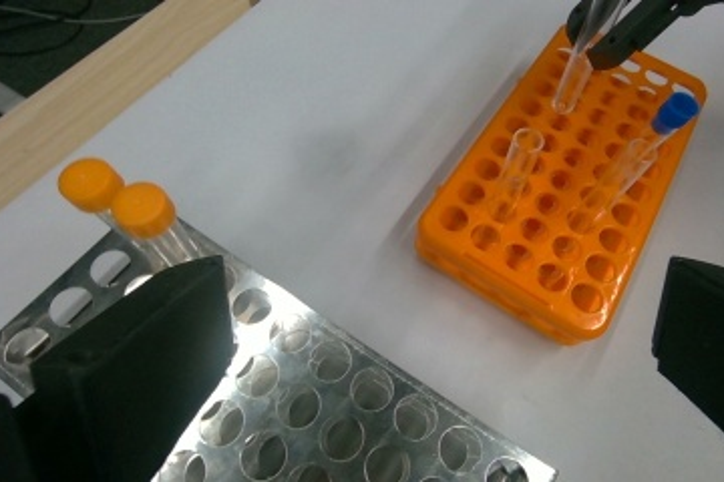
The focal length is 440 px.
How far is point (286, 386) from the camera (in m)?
0.196
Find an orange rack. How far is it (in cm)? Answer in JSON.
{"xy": [548, 272], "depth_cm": 26.3}
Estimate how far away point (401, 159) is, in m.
0.344
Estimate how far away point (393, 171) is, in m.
0.339
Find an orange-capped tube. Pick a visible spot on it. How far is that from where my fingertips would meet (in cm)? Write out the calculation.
Where the fingertips would meet: at (439, 270), depth ≈ 11.4 cm
Orange-capped tube: at (143, 205), depth ≈ 17.0 cm
Ahead = object depth - fingertip depth = 17.0 - 11.4 = 5.6 cm
Right of the fingertips ≈ -11.1 cm
Down from the fingertips ≈ -2.1 cm
Distance = √(ahead² + right² + down²) = √(5.6² + (-11.1)² + (-2.1)²) = 12.6 cm
